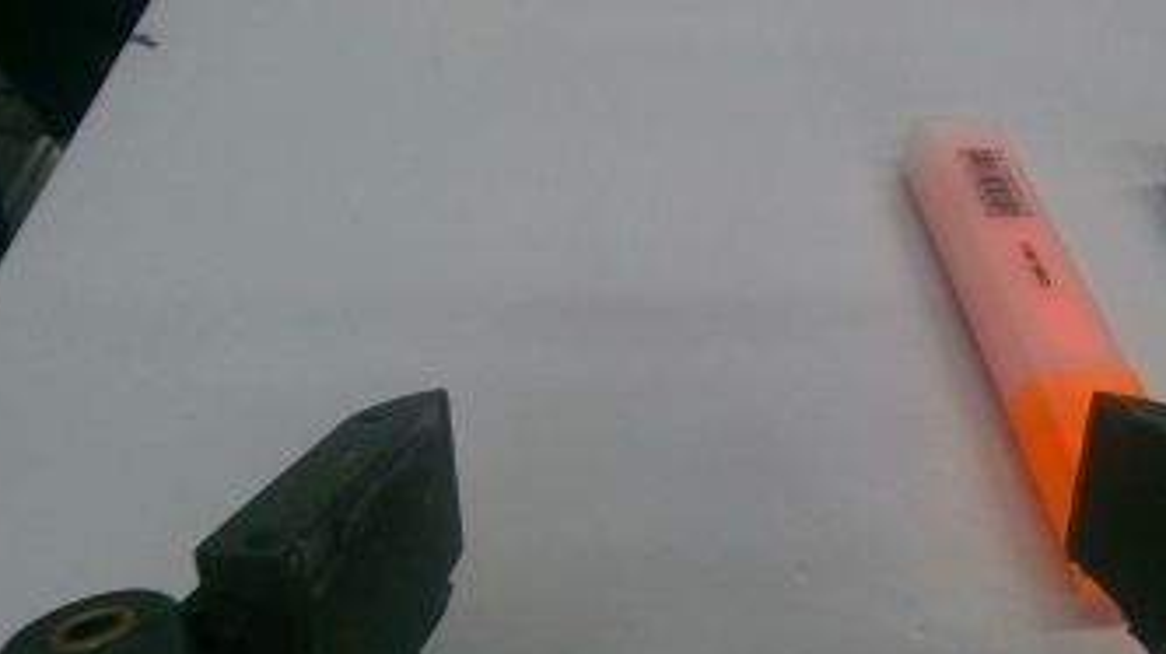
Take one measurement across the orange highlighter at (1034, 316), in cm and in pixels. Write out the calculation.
Real size ≈ 2.3 cm
Opposite edges: (978, 340), (1088, 294)
Size in the image = √((1088 − 978)² + (340 − 294)²) = 119 px
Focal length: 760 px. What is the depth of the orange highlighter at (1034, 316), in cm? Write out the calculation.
Distance = focal length × real size ÷ size in the image = 760 × 2.3 ÷ 119 = 14.7 cm
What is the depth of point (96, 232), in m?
0.16
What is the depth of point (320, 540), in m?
0.07
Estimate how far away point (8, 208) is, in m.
1.03
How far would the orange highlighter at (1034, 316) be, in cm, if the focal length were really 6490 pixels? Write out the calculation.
Distance = focal length × real size ÷ size in the image = 6490 × 2.3 ÷ 119 = 125.4 cm
